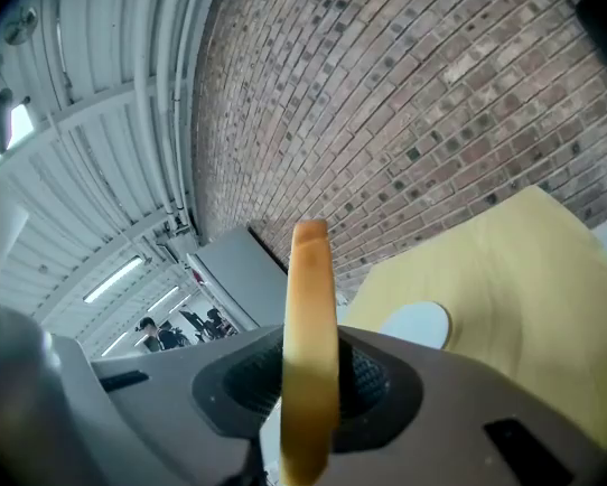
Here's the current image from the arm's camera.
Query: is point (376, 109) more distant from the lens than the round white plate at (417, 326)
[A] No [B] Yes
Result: B
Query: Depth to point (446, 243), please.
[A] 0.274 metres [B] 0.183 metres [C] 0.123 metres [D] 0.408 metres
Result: D
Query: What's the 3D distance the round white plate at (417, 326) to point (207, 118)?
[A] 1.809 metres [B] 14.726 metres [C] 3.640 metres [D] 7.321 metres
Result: A
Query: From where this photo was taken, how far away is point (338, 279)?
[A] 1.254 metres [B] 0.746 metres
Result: A
